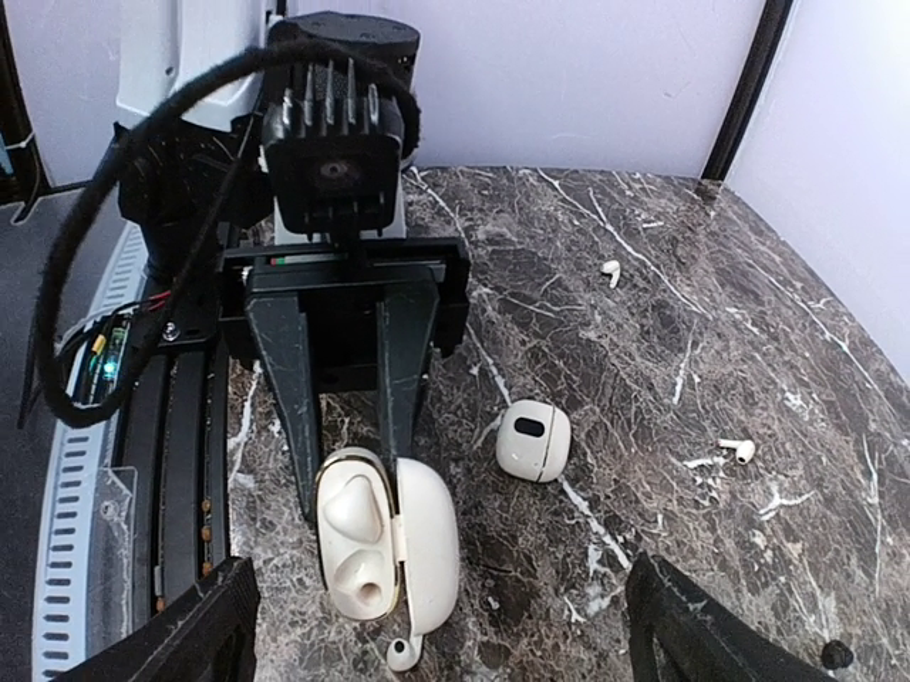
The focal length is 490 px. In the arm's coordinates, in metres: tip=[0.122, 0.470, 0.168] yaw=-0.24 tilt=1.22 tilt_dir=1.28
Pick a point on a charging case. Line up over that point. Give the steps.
Charging case: pixel (380, 553)
Where the gripper would land: (427, 618)
Offset right in the image ≈ -0.013 m
Offset up in the image ≈ 0.019 m
Image right, in the arm's axes = (cos(yaw), sin(yaw)) = (cos(-0.24), sin(-0.24)) = (0.971, -0.238)
Image up, in the arm's axes = (-sin(yaw), cos(yaw)) = (0.238, 0.971)
Move = offset right * image right + offset up * image up = -0.013 * (0.971, -0.238) + 0.019 * (0.238, 0.971) = (-0.008, 0.022) m
Goal = tip + move = (0.122, 0.470) + (-0.008, 0.022) = (0.114, 0.492) m
Distance to move = sqrt((-0.008)^2 + 0.022^2) = 0.023 m
Lined up before the move (within 0.02 m)? 0.023 >= 0.02, so no
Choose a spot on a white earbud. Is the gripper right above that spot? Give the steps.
White earbud: pixel (744, 448)
Where the gripper would land: (427, 618)
Offset right in the image ≈ 0.243 m
Offset up in the image ≈ 0.131 m
Image right, in the arm's axes = (cos(yaw), sin(yaw)) = (cos(-0.24), sin(-0.24)) = (0.971, -0.238)
Image up, in the arm's axes = (-sin(yaw), cos(yaw)) = (0.238, 0.971)
Move = offset right * image right + offset up * image up = 0.243 * (0.971, -0.238) + 0.131 * (0.238, 0.971) = (0.267, 0.069) m
Goal = tip + move = (0.122, 0.470) + (0.267, 0.069) = (0.389, 0.539) m
Distance to move = sqrt(0.267^2 + 0.069^2) = 0.276 m
Lined up (within 0.02 m)? 0.276 >= 0.02, so no
